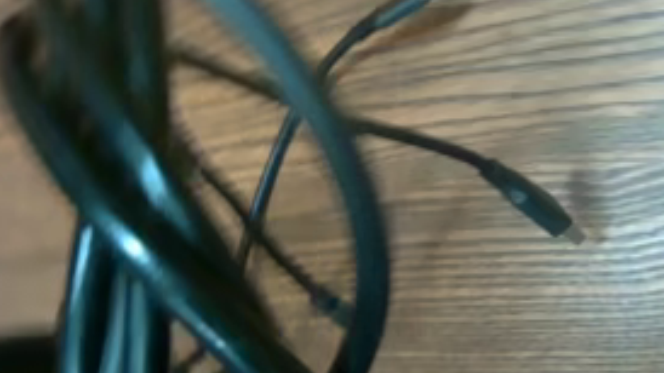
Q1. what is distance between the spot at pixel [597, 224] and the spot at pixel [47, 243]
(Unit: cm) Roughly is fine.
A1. approximately 28 cm

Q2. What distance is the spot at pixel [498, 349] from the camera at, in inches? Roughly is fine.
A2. approximately 11 in

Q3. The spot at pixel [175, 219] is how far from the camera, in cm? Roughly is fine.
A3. approximately 9 cm

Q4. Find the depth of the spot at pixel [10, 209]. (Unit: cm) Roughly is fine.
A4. approximately 43 cm

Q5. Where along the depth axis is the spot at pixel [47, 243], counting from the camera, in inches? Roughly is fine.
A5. approximately 16 in

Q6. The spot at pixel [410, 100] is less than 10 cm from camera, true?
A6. no

